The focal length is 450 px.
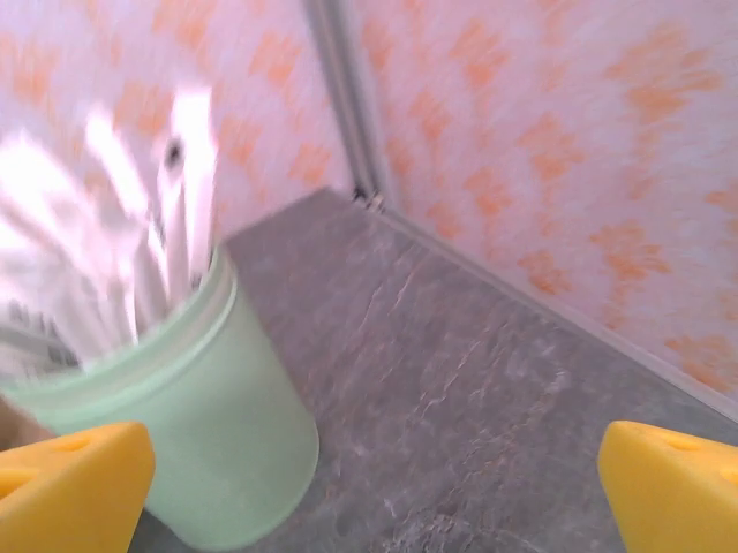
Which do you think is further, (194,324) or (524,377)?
(524,377)

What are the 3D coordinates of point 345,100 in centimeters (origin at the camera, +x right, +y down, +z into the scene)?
(-3.2, -19.7, 51.4)

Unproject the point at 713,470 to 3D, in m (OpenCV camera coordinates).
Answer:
(0.052, 0.030, 0.069)

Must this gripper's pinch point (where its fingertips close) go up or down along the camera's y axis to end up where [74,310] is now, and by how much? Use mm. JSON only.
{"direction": "up", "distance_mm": 21}

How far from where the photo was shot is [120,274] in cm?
17.3

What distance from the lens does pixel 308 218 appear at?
528 millimetres

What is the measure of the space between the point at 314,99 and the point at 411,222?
7.17 inches

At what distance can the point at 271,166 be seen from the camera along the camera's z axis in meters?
0.529

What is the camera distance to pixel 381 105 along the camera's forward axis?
505 mm

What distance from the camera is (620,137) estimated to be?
0.283m

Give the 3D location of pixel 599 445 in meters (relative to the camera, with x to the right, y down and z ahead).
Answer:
(0.129, 0.099, 0.256)

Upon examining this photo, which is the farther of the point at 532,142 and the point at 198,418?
the point at 532,142

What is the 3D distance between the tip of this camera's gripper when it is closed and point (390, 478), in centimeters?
19.5

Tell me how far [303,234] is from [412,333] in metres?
0.205

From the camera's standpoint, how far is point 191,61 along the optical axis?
0.438 m

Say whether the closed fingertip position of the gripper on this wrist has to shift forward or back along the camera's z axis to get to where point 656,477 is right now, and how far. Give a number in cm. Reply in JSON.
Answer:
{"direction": "back", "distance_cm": 1.8}

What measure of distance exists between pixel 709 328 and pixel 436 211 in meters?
0.286

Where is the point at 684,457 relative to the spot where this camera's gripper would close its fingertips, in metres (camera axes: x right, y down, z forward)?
(0.050, -0.005, -0.021)

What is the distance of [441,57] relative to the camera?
385 millimetres

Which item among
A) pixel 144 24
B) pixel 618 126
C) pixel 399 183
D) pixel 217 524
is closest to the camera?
pixel 217 524

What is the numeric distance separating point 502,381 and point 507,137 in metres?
0.195

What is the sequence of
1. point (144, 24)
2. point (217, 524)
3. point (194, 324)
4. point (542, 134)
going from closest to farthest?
point (194, 324) < point (217, 524) < point (542, 134) < point (144, 24)

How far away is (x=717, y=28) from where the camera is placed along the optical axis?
0.215 metres

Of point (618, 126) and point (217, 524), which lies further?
point (618, 126)

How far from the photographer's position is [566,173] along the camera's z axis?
0.333 m

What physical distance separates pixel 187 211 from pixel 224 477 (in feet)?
0.435

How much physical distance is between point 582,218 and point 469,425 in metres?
0.179
